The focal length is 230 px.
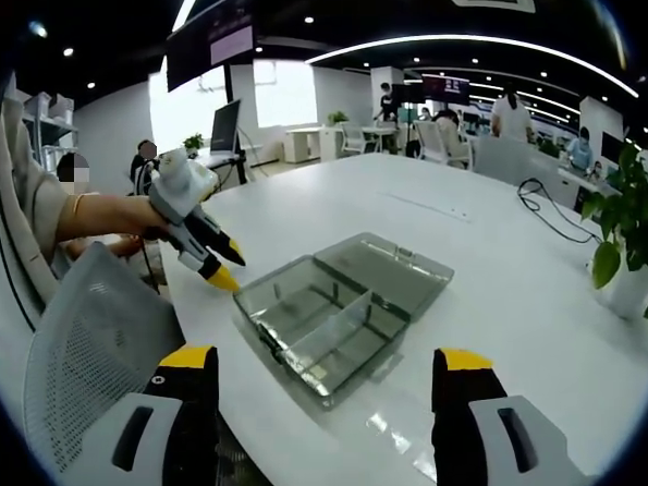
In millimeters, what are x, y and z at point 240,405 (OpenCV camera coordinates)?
(-82, 157, 172)

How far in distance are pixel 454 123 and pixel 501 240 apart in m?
1.901

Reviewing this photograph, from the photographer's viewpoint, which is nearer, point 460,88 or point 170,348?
point 170,348

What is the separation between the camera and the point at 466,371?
0.075 metres

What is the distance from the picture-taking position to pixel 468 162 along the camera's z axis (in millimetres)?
1768

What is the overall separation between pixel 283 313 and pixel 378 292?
12.1 centimetres

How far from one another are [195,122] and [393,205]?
15.906 ft

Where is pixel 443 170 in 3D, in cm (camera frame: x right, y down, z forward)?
(54.6, -33.4, 91.5)

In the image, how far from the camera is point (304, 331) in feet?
0.832

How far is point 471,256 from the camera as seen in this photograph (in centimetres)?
35.1

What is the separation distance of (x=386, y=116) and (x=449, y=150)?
268.1cm

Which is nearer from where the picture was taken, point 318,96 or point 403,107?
point 403,107

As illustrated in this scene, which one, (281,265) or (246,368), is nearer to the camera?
(246,368)

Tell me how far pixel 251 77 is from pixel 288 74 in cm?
92.9

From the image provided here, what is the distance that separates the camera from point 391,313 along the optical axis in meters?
0.225

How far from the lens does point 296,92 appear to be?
15.450 ft

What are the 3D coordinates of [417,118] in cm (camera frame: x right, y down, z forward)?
(158.8, -214.0, 328.5)

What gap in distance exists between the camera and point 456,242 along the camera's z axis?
0.395 m

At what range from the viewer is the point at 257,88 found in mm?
4225

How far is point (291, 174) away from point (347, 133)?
306.0 cm

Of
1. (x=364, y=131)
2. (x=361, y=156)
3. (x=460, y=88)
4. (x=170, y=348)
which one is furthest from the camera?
(x=364, y=131)

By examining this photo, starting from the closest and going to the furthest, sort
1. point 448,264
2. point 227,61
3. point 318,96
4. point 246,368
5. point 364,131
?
point 246,368 → point 448,264 → point 227,61 → point 364,131 → point 318,96

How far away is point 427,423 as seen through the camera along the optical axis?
143mm
